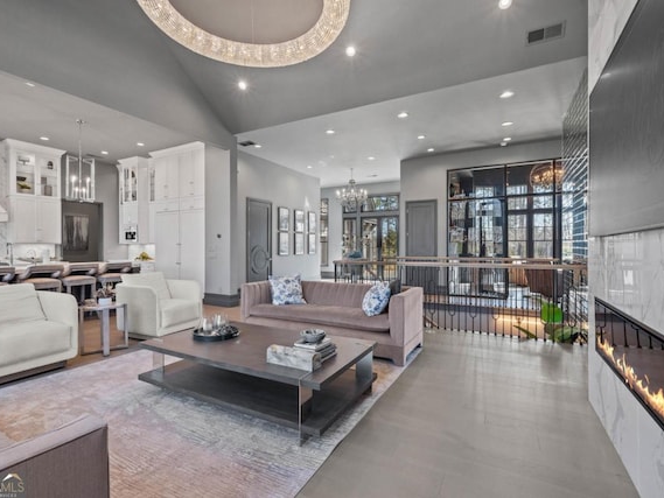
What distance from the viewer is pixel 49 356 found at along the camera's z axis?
3.07 m

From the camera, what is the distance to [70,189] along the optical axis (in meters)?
7.60

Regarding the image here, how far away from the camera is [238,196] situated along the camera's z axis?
24.8 feet

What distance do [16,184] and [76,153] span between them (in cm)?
135

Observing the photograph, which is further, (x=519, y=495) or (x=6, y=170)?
(x=6, y=170)

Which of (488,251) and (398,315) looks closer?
(398,315)

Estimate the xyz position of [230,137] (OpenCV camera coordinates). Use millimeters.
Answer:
(-2153, -2367, 6863)

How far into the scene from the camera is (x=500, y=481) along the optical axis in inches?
70.0

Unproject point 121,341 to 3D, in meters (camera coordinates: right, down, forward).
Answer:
(-2.74, 1.20, 4.19)

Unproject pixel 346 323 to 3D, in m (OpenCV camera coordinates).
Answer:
(0.15, 0.84, 3.69)

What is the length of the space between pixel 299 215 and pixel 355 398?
25.8 feet

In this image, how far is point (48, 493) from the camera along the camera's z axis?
37.7 inches

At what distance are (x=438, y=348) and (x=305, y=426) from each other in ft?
8.09

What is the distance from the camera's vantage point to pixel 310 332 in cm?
255

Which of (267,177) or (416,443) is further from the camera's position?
(267,177)

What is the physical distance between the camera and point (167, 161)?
747cm

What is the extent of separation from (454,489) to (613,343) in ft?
4.54

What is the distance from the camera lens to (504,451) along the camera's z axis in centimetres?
203

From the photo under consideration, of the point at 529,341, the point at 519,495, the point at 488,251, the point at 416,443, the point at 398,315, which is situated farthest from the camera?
the point at 488,251

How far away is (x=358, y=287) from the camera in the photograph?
4.39m

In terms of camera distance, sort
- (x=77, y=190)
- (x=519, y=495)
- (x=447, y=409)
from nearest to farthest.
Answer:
(x=519, y=495) < (x=447, y=409) < (x=77, y=190)

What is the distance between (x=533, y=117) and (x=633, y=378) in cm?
546

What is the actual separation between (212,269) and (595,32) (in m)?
6.76
